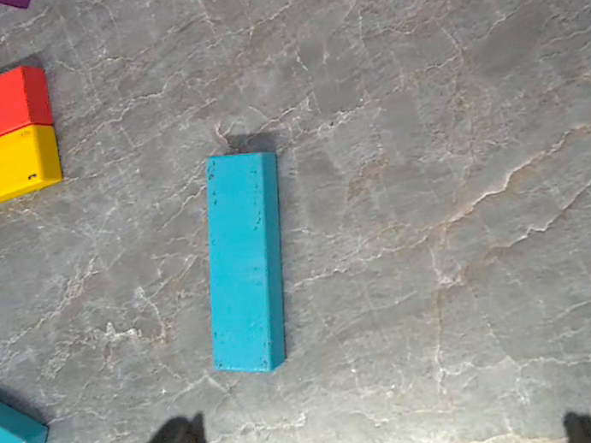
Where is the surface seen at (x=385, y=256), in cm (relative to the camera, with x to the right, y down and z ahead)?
(4.1, 1.3, 25.7)

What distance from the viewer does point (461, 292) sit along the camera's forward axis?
244 millimetres

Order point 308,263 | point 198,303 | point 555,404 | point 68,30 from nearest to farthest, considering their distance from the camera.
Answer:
point 555,404
point 308,263
point 198,303
point 68,30

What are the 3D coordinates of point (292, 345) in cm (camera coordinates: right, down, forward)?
(0.1, 5.1, 27.8)

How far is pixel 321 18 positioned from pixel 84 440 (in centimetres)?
23.4

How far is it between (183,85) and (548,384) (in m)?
0.210

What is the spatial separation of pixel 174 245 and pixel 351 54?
125 mm

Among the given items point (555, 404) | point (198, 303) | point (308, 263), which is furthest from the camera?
point (198, 303)

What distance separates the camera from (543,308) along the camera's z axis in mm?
231

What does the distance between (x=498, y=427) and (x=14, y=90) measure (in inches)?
11.04

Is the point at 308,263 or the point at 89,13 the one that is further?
the point at 89,13

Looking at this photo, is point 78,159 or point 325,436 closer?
point 325,436

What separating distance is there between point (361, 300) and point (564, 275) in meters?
0.087

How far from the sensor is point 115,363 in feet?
1.043

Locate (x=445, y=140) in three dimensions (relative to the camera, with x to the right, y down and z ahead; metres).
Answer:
(0.066, -0.033, 0.241)

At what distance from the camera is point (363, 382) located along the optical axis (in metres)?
0.266

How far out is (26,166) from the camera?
314mm

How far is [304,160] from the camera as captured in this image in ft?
0.880

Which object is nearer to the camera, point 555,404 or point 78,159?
point 555,404

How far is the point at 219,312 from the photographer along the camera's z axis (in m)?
0.275

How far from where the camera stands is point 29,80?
31.6cm

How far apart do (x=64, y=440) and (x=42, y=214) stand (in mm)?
110

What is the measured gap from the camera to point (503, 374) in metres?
0.241
